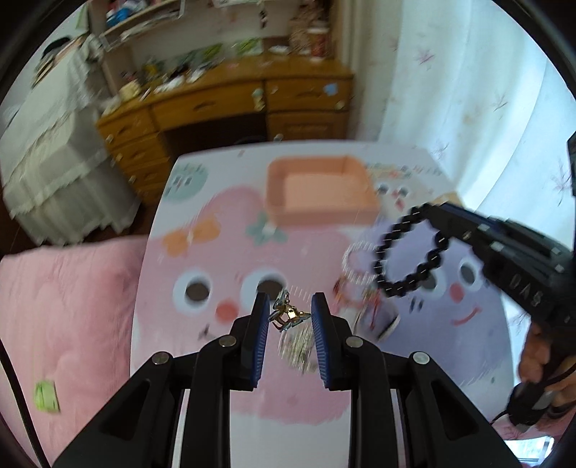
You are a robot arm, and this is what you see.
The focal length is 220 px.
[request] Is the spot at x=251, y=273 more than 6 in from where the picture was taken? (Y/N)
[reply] Y
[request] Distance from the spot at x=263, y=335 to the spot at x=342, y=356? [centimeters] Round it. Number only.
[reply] 4
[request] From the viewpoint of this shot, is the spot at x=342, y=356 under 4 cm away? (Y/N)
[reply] N
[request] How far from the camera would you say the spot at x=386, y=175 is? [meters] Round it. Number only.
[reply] 0.43
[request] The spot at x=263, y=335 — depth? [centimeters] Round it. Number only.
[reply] 9
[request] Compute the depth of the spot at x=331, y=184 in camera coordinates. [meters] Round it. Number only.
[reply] 0.41
